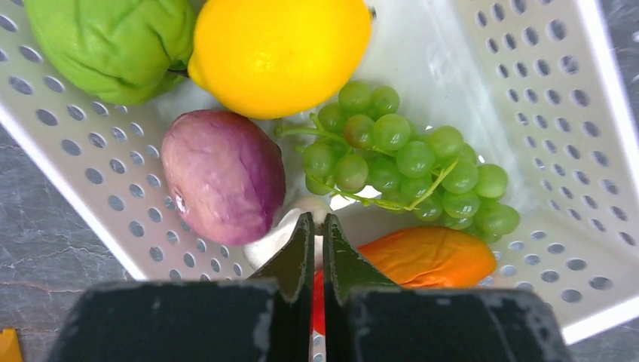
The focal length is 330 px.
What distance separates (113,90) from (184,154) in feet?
0.14

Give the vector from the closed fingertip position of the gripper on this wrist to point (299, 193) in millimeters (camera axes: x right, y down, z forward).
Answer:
(-15, -11, 65)

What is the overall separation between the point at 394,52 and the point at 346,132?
60 mm

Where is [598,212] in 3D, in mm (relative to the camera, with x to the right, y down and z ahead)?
(136, 15, 160)

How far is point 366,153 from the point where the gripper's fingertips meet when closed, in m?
0.05

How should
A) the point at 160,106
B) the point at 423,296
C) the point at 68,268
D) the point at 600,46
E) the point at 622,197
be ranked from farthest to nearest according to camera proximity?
the point at 68,268 → the point at 160,106 → the point at 622,197 → the point at 600,46 → the point at 423,296

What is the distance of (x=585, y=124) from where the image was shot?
0.451ft

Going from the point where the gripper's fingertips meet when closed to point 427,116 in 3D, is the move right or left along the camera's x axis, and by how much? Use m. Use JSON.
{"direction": "right", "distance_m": 0.065}

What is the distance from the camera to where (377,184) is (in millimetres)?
178

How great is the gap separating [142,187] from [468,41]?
7.70 inches

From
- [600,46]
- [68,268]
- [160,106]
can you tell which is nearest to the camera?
[600,46]

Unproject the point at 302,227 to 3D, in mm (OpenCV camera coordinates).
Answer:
(-9, 18, 126)

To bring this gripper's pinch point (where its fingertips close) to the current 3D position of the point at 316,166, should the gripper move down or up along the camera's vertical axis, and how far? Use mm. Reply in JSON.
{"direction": "up", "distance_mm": 27}

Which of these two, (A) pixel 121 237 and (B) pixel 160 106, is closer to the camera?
(A) pixel 121 237

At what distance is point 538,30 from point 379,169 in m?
0.09

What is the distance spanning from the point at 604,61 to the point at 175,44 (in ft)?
0.56

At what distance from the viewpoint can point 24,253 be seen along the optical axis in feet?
0.77

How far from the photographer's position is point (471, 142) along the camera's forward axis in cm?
20.5

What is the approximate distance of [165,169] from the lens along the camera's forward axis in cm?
16.1

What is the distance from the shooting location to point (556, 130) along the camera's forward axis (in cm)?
15.6

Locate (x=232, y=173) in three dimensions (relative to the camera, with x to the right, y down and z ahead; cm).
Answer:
(-4.1, -0.4, 14.6)

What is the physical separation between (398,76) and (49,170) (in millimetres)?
177

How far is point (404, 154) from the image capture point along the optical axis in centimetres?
16.4

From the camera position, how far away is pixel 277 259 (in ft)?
0.31

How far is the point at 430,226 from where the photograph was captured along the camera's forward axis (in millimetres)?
196

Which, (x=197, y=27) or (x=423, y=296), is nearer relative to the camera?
(x=423, y=296)

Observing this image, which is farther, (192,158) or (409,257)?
(409,257)
